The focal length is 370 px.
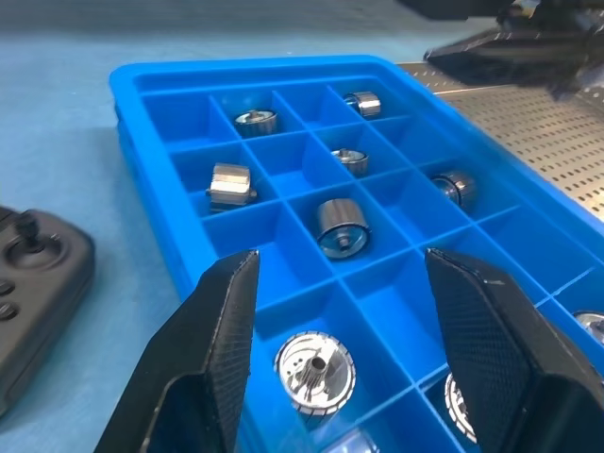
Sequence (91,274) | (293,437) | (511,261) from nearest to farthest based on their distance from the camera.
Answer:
(293,437) < (91,274) < (511,261)

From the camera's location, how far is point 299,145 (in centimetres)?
26.6

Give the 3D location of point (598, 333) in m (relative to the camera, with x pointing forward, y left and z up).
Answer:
(0.201, -0.163, -0.058)

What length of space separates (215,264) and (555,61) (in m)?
0.201

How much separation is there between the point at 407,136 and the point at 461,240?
0.117 metres

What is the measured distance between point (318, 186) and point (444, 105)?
125 mm

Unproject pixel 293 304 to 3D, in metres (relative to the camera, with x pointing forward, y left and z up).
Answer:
(0.176, 0.004, -0.036)

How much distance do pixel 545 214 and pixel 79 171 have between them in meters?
0.305

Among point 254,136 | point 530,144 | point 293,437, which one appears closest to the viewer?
point 293,437

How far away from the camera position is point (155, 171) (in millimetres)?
184

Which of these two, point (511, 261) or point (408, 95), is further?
point (408, 95)

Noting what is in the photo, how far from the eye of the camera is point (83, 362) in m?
0.164

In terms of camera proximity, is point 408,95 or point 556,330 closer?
point 556,330

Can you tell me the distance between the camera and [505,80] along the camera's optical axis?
20.0 centimetres

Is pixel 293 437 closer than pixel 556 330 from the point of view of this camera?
No

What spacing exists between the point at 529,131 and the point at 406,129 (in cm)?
21.1

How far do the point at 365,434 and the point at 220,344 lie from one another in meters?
0.124

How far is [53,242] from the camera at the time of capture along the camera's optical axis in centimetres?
17.1

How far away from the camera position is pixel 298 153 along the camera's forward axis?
0.269 meters

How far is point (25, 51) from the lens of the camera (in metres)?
0.332

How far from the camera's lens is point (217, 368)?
0.213ft

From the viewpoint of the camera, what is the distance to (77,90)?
0.305 metres

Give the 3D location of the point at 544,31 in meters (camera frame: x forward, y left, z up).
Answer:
(0.189, -0.125, 0.101)
